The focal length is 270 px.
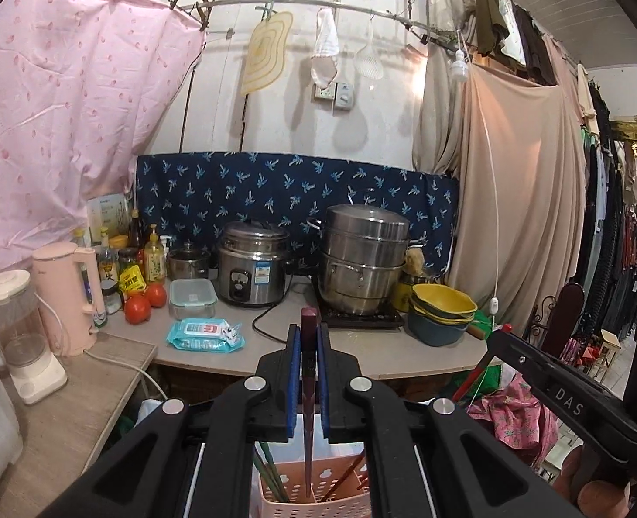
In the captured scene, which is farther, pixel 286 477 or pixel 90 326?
pixel 90 326

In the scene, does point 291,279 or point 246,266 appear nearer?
point 246,266

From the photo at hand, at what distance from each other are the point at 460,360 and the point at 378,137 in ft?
3.27

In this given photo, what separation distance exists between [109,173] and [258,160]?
24.07 inches

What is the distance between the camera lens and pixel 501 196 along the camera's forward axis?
3.229 ft

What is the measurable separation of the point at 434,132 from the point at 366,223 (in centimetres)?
70.3

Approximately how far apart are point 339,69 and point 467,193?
807 mm

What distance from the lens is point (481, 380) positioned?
2.620ft

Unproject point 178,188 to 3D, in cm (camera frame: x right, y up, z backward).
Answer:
(-58.7, 29.9, -99.3)

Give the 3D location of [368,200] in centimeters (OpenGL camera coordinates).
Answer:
(21.3, 24.5, -109.9)

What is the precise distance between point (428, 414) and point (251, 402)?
0.05 metres

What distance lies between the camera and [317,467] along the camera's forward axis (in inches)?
10.44

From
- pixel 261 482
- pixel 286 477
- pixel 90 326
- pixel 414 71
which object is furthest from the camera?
pixel 414 71

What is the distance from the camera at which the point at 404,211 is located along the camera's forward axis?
1.14m

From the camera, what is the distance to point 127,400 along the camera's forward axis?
1.209ft

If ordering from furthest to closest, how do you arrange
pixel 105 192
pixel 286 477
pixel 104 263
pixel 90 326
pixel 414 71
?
pixel 414 71
pixel 105 192
pixel 104 263
pixel 90 326
pixel 286 477

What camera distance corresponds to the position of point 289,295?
1.01 m

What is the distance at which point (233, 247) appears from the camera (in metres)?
0.82

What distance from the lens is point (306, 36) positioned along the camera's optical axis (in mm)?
948

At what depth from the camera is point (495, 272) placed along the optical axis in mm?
1083

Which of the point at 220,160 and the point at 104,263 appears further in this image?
the point at 220,160

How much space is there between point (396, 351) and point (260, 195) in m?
0.76

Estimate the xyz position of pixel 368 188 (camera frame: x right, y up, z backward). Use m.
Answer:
(0.212, 0.294, -1.083)
